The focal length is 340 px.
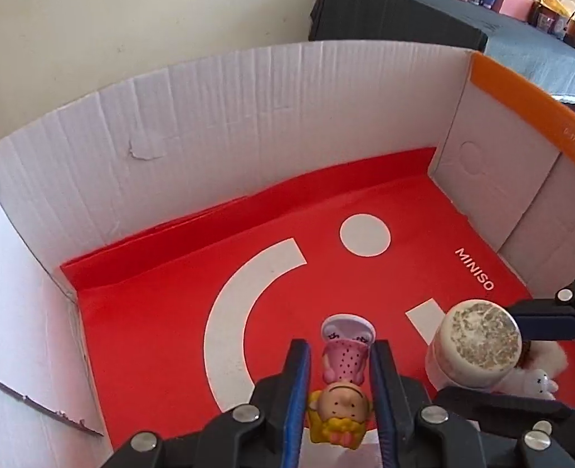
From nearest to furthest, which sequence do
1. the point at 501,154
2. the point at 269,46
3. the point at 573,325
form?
the point at 573,325
the point at 269,46
the point at 501,154

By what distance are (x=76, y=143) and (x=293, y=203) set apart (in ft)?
0.433

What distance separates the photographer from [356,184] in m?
0.223

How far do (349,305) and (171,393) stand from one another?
0.104 meters

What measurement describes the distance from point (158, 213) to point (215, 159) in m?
0.041

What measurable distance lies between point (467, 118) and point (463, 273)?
0.349 ft

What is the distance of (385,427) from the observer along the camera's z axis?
0.072 m

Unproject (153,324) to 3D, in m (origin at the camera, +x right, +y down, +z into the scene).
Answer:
(-0.073, 0.046, 0.169)

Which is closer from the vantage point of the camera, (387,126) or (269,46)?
(269,46)

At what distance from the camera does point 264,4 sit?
948 millimetres

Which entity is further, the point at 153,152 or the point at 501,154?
the point at 501,154

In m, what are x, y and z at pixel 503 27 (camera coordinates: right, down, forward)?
(0.565, -0.601, 0.681)

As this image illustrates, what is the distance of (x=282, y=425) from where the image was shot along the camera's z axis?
7.2 centimetres

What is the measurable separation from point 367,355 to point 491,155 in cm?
16.2

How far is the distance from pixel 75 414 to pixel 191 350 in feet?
0.228

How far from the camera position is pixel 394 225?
0.215 meters

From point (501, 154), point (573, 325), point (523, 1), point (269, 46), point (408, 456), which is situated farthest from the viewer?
point (523, 1)

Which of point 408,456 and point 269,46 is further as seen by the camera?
point 269,46

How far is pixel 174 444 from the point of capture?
0.232 ft

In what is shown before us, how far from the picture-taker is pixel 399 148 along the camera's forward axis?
0.713 feet

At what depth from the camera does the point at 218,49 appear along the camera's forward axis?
101.5cm

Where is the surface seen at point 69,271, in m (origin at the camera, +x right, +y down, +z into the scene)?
(-0.122, 0.017, 0.161)

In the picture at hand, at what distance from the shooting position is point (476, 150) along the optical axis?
203mm
